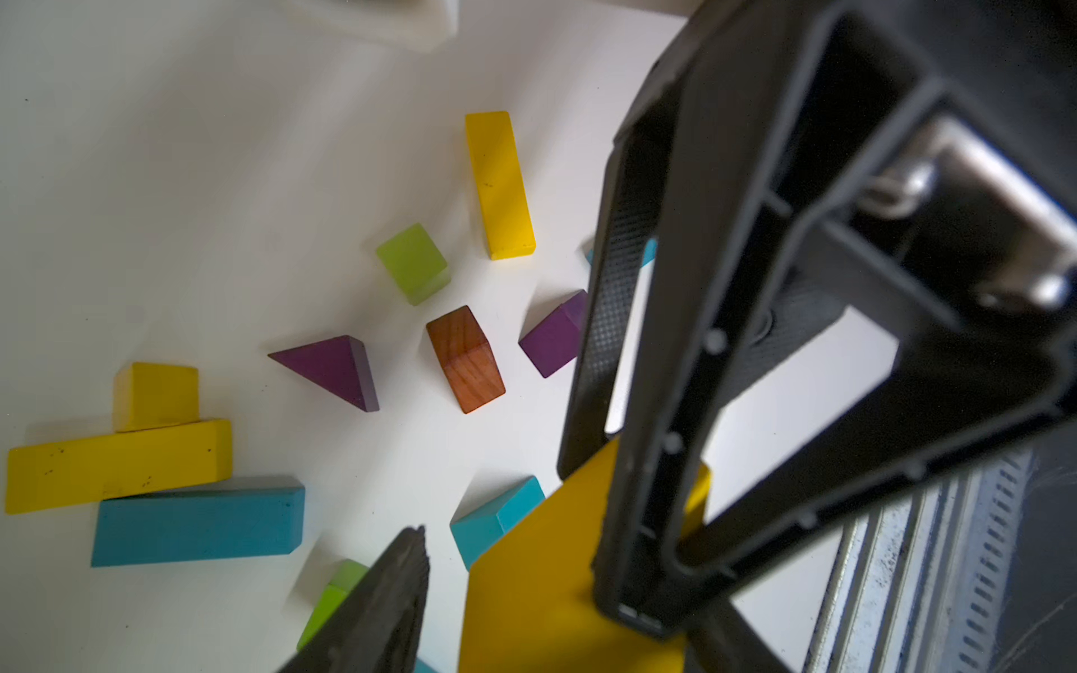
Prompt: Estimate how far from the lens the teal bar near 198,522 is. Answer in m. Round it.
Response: 0.19

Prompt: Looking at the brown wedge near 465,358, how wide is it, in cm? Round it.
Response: 3

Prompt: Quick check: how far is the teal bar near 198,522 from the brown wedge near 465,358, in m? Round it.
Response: 0.16

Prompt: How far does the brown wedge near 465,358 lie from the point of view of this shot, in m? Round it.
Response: 0.21

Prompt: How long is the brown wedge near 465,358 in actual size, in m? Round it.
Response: 0.06

